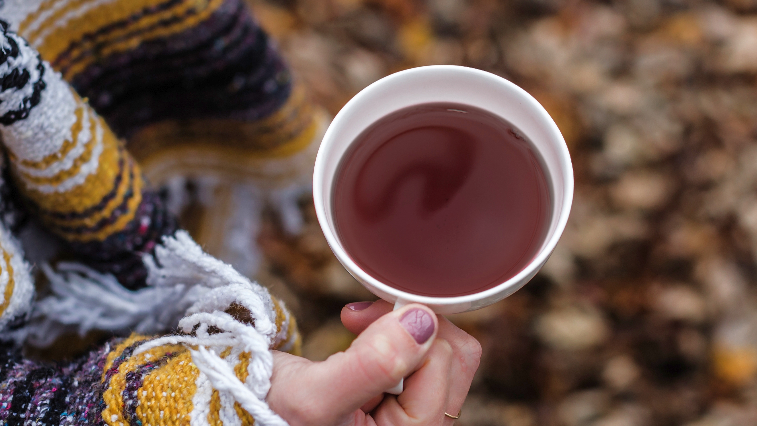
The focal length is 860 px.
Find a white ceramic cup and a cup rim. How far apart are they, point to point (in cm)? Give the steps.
White ceramic cup: at (445, 93), depth: about 34.4 cm
Cup rim: at (459, 298), depth: about 29.3 cm
Gap in the image plane: about 8.4 cm
Depth gap = 34.4 - 29.3 = 5.1 cm
Total distance = sqrt(gap in the image plane^2 + depth gap^2) = sqrt(8.4^2 + 5.1^2) = 9.8 cm
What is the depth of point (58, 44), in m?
0.347
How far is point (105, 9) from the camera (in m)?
0.346
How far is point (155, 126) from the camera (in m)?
0.406
